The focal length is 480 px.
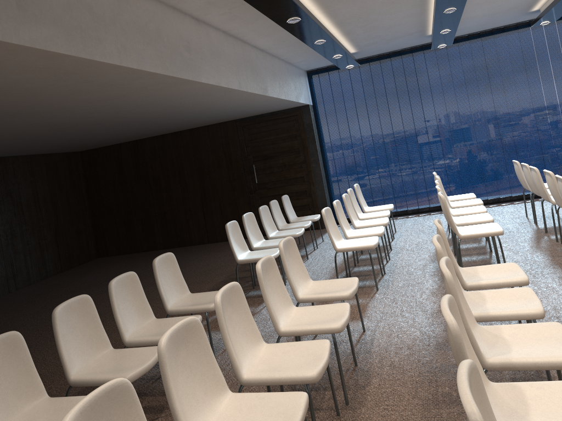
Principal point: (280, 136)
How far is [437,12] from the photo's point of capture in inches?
224

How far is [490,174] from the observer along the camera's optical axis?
876 centimetres

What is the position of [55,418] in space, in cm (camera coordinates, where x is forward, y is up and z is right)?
(250, -147, -117)

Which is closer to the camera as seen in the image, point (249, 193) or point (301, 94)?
point (301, 94)

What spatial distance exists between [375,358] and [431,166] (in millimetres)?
6019

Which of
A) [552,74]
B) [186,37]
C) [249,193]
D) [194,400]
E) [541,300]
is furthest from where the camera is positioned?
[249,193]

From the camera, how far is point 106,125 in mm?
7026

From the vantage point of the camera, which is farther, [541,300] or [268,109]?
[268,109]

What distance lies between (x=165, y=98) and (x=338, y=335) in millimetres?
3171

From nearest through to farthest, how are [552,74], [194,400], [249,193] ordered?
[194,400]
[552,74]
[249,193]

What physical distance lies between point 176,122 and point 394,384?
6.18m

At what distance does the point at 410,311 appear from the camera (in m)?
4.33

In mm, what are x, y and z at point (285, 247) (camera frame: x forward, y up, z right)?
(3969, -919, 34)

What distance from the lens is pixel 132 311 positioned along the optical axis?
146 inches

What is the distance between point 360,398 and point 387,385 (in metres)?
0.21

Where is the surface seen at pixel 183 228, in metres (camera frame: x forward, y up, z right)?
(10.29, -1.97, -2.09)

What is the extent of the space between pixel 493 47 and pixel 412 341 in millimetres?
6590

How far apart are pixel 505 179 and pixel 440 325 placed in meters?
5.58

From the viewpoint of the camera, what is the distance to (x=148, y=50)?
13.1 ft

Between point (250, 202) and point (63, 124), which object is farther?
point (250, 202)

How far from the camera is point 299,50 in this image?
24.8ft

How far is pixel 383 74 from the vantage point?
925cm

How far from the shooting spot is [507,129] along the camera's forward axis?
867cm
